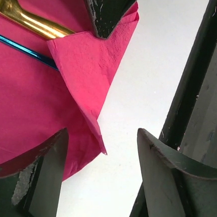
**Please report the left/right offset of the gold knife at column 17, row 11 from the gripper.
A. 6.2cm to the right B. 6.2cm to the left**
B.

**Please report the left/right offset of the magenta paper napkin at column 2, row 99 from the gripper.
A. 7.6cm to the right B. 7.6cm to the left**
B.

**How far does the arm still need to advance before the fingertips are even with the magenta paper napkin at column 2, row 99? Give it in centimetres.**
2.1cm.

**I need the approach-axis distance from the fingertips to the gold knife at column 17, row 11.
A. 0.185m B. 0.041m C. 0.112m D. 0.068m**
D.

